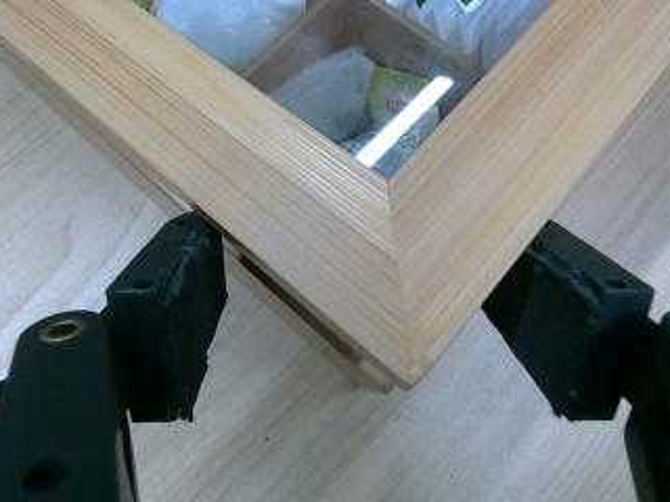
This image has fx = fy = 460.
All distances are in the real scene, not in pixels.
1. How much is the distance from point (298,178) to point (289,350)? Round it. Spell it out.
four inches
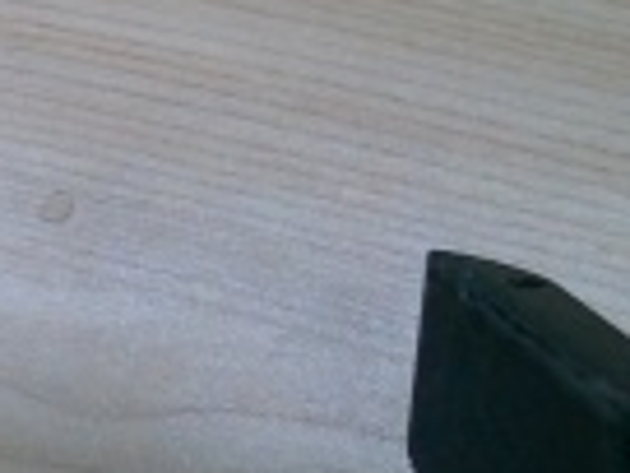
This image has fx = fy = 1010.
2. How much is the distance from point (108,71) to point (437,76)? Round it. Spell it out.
two inches
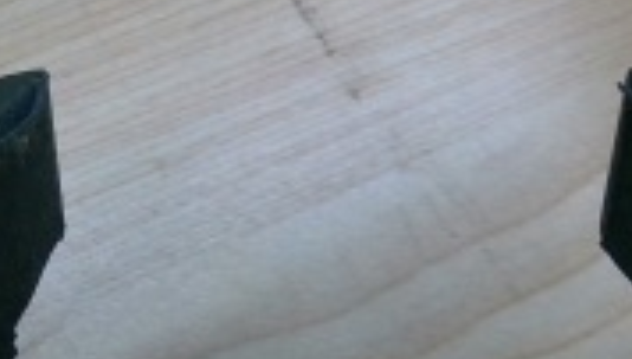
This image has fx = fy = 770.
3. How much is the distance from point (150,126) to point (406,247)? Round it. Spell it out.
two inches
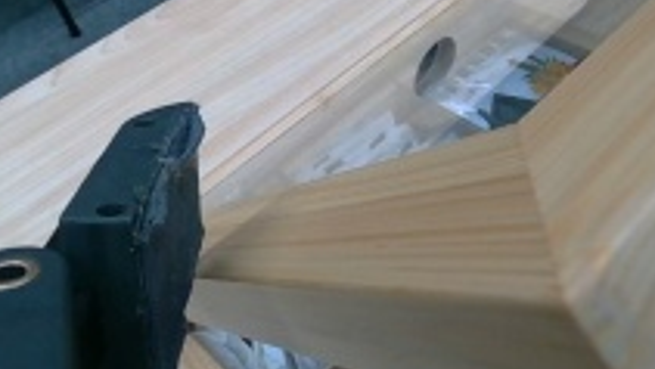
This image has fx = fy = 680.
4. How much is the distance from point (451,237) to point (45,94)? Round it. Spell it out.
sixteen inches
